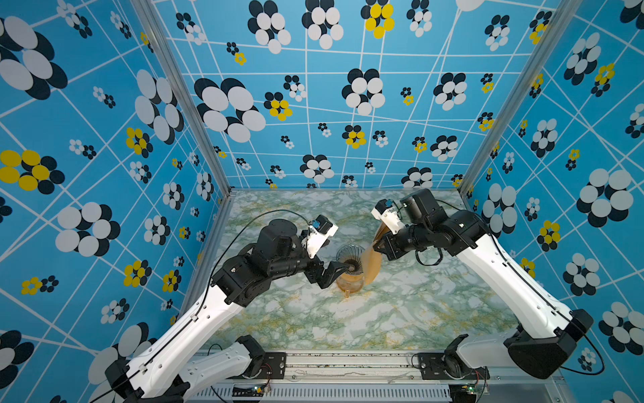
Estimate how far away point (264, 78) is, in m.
0.872
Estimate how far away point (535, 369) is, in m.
0.430
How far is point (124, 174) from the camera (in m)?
0.675
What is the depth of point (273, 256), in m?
0.478
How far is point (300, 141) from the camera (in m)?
1.067
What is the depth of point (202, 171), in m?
1.060
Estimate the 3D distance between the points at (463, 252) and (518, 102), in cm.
76.0
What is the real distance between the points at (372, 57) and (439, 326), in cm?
92.4
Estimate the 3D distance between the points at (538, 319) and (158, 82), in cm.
112.0
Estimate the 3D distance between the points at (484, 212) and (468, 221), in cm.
77.4
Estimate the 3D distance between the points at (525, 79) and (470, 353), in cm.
88.2
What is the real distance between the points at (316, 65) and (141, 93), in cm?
54.4
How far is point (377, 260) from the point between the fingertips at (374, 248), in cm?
3.6
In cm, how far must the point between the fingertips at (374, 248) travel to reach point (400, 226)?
11.0
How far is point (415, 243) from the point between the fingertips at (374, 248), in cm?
14.6
